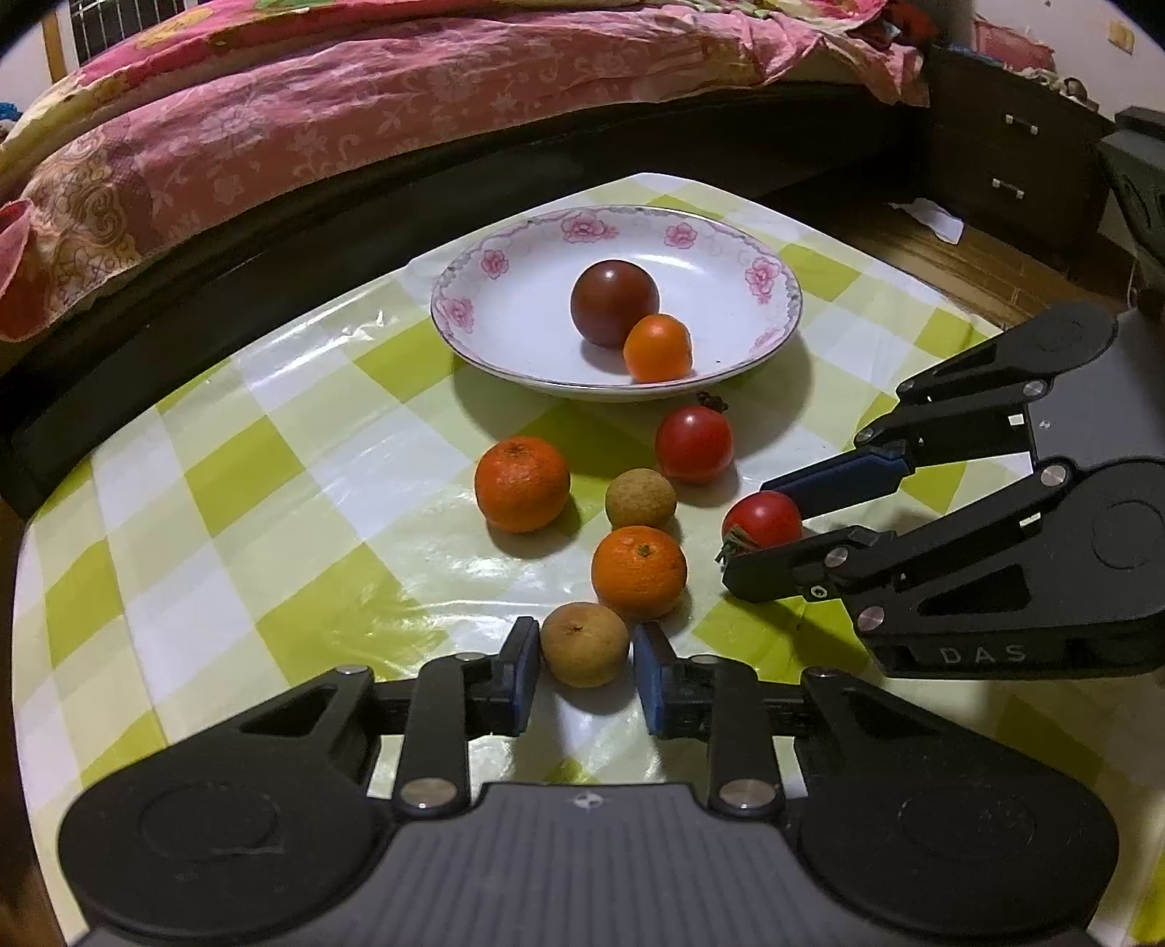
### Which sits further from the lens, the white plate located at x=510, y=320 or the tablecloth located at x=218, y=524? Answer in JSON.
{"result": "white plate"}

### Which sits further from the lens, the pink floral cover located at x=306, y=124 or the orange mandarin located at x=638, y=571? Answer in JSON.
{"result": "pink floral cover"}

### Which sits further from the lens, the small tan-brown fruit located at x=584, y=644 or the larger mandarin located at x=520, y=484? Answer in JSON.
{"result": "larger mandarin"}

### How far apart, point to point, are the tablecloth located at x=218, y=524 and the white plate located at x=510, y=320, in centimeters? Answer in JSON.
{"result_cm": 17.4}

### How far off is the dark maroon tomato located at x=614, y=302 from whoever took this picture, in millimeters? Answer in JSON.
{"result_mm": 227}

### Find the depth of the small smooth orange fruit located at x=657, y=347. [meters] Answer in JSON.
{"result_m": 0.214}

